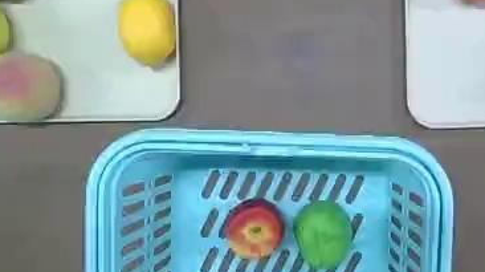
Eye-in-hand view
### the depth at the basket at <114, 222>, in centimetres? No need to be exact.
about 46 cm

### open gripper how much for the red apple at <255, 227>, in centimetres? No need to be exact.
about 7 cm

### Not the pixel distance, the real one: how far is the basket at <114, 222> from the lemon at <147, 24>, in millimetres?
about 222 mm

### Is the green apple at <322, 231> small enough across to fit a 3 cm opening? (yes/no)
no

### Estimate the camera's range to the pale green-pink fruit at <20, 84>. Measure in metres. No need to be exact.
about 0.56 m

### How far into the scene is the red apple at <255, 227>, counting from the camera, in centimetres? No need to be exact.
about 56 cm

